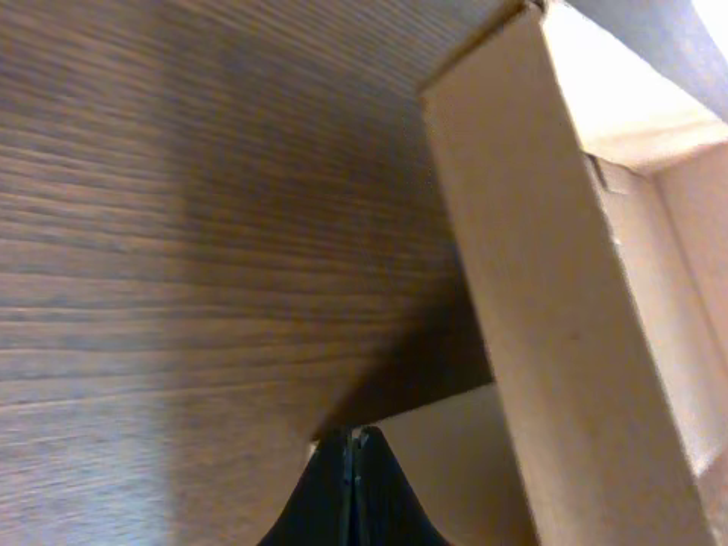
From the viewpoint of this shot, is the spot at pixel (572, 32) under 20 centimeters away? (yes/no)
yes

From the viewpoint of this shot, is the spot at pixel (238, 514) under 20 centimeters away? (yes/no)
yes

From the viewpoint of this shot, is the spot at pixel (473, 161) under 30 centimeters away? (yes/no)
yes

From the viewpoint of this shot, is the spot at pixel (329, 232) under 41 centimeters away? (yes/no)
yes

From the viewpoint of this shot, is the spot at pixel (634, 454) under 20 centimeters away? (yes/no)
yes

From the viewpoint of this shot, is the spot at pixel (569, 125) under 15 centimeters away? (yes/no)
yes

